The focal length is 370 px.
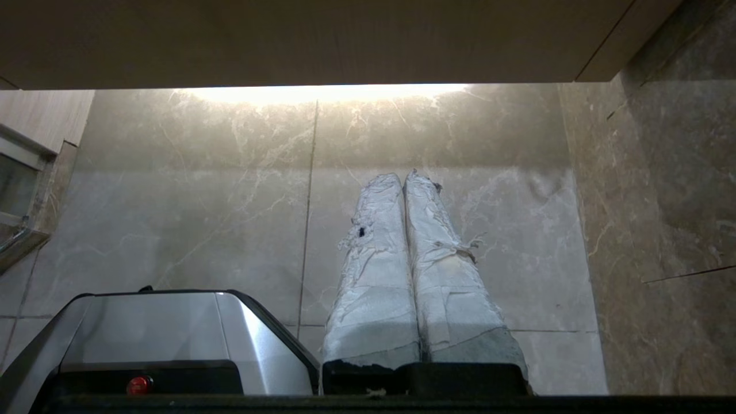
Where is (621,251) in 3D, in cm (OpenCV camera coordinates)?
(42.5, 7.2, 61.3)

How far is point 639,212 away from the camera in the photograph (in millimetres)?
573

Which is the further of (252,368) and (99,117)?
(99,117)

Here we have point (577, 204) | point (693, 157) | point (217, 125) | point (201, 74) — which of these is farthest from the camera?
point (217, 125)

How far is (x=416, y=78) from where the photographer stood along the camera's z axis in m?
0.63

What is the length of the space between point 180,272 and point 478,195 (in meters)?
0.64

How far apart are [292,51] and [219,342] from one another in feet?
1.43

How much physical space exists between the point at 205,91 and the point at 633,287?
0.98m

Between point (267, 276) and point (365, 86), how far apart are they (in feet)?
1.61

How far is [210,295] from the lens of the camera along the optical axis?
19.76 inches

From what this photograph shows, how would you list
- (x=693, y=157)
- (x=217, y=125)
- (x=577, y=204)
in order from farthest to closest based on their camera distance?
(x=217, y=125) > (x=577, y=204) > (x=693, y=157)

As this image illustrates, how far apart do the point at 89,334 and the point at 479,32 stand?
2.243 ft

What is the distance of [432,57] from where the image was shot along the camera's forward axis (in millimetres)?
578

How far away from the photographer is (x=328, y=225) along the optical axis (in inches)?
30.50

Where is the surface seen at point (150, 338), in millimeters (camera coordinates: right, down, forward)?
(-290, 174, 489)

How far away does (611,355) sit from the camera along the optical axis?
644 millimetres

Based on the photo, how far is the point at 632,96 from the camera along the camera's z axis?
0.59 meters

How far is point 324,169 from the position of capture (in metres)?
0.82

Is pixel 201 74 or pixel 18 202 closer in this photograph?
pixel 201 74

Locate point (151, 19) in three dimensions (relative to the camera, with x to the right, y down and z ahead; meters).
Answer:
(-0.305, -0.266, 0.516)

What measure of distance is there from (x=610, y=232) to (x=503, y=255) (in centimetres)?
18.7

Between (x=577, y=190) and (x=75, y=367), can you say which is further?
(x=577, y=190)

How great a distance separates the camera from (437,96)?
0.86 meters
